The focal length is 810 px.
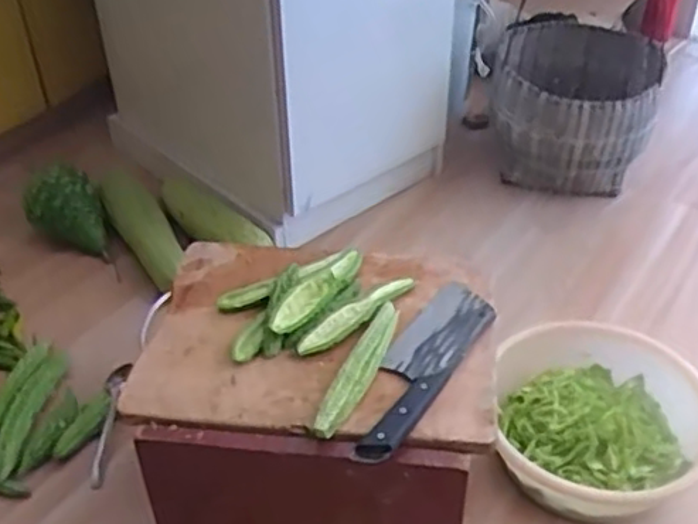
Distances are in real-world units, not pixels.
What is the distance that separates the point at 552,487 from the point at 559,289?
17.05 inches

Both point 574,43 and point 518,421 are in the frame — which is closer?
point 518,421

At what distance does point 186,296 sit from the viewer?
98.5 cm

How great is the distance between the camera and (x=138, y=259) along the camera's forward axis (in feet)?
4.489

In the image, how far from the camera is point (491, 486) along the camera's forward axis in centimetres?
98.7

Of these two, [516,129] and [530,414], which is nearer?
[530,414]

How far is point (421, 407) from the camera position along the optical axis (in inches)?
32.12

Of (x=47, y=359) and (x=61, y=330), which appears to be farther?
(x=61, y=330)

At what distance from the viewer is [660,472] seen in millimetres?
986

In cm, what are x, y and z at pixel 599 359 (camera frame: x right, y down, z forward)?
(35.1, 13.6, 112.5)

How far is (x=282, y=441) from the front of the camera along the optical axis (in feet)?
2.651

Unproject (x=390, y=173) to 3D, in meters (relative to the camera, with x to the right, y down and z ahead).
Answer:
(0.072, -0.156, 1.419)

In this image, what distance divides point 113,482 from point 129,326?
0.301 m

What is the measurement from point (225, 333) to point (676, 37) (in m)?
1.574

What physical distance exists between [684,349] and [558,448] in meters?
0.309

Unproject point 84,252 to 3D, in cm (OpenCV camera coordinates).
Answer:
(-44.9, -1.6, 136.8)

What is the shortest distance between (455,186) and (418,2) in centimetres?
36.4

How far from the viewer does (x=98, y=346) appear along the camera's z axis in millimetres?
1275

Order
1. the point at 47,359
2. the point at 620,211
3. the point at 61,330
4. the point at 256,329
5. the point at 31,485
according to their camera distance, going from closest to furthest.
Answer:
the point at 256,329
the point at 31,485
the point at 47,359
the point at 61,330
the point at 620,211

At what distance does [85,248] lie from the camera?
53.85 inches

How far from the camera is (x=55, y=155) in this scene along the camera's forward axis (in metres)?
1.551

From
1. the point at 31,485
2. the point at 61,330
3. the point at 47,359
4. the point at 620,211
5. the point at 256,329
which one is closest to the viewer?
the point at 256,329

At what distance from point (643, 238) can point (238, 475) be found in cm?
86.4
